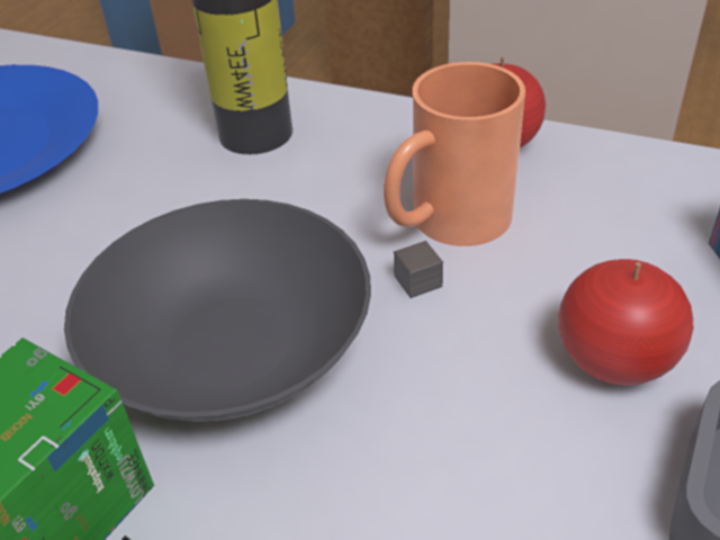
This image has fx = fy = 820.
- What is the Euclidean distance between the cube located at (x=417, y=269) and the bowl located at (x=218, y=308)? (Unit: centimetres) Just the number.
= 12.5
- What's the camera depth reading for the cube located at (x=417, y=269)? (Unit: centimetres) Just the number.
= 49.5
- Judging from the image, how far is the mug located at (x=460, y=154) from the point at (x=662, y=459)? (Unit: centimetres) Just the number.
= 20.4
